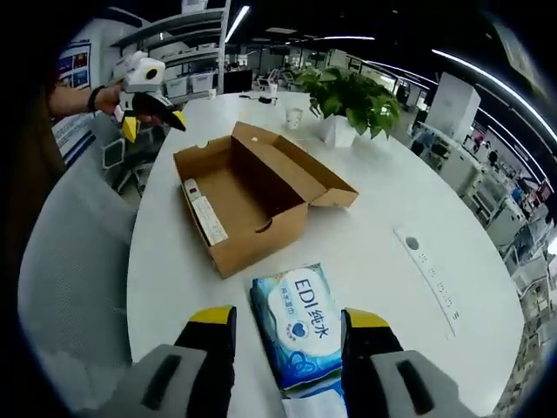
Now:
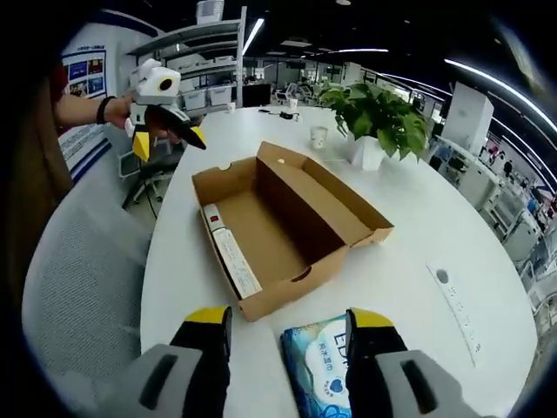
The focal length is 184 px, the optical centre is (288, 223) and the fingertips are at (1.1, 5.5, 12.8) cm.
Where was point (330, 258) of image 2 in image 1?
[291, 214]
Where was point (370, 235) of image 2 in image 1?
[326, 192]
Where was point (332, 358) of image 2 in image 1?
[294, 302]
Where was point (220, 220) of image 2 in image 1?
[198, 191]
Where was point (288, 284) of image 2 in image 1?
[253, 235]
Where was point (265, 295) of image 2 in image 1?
[231, 243]
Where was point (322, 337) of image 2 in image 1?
[284, 282]
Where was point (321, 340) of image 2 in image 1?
[283, 285]
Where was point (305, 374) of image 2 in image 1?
[270, 319]
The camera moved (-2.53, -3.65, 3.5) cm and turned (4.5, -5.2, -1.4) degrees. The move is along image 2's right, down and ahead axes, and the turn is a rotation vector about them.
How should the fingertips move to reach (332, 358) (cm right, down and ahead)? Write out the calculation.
In image 1: (294, 302)
Lens distortion: too large to triangulate
Estimated depth ~ 15.1 cm
Right of the camera ~ 4.6 cm
Down from the camera ~ 14.1 cm
Offset = (right, down, depth) - fingertips = (4.6, 14.1, 15.1) - (1.1, 5.5, 12.8) = (3.5, 8.6, 2.3) cm
Between the fingers? no
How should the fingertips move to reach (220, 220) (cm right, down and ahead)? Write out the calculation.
In image 1: (198, 191)
Lens distortion: too large to triangulate
Estimated depth ~ 33.2 cm
Right of the camera ~ -12.9 cm
Down from the camera ~ -0.6 cm
Offset = (right, down, depth) - fingertips = (-12.9, -0.6, 33.2) - (1.1, 5.5, 12.8) = (-14.0, -6.1, 20.4) cm
Between the fingers? no
